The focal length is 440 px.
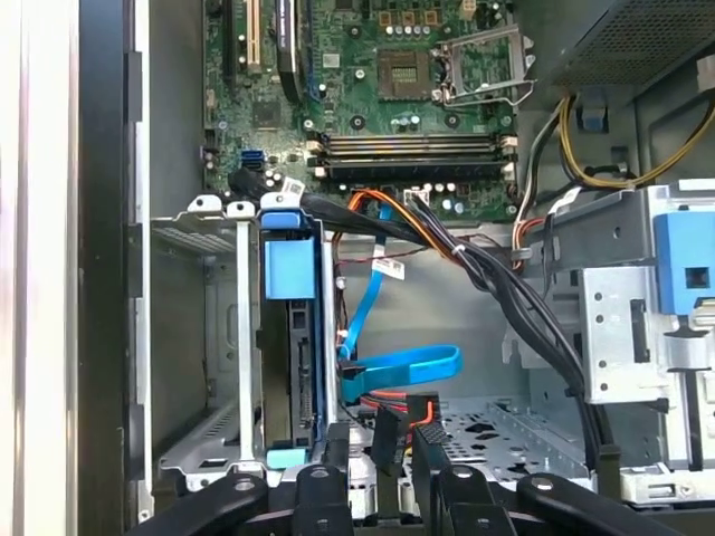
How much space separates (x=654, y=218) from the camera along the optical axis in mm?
201

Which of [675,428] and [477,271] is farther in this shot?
[477,271]

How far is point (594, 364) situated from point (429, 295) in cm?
17.2

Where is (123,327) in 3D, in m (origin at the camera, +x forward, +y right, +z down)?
(0.180, -0.095, 0.022)

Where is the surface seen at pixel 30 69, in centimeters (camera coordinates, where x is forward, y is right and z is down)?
(36.4, -27.0, -17.1)

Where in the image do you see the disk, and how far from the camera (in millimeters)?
(298, 357), 202 millimeters

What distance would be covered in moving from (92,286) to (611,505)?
19.1 cm

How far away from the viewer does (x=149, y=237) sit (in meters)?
0.189

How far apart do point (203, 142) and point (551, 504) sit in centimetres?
32.3

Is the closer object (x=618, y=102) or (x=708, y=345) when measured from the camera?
(x=708, y=345)

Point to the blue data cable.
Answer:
[402, 362]

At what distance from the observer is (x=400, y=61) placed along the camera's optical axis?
350mm

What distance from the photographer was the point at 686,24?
0.834 ft

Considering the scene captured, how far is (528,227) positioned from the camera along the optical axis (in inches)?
12.78

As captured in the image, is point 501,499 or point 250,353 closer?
point 501,499

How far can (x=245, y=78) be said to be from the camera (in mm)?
347

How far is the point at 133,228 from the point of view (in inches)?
7.31

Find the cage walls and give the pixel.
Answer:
(241, 334)

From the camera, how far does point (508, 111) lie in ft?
1.147

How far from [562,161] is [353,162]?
0.155 m
